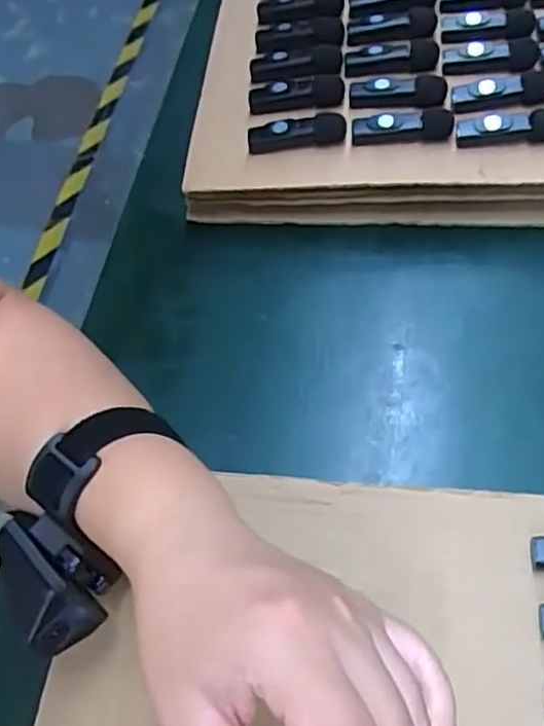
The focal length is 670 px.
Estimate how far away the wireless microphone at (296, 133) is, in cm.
44.7
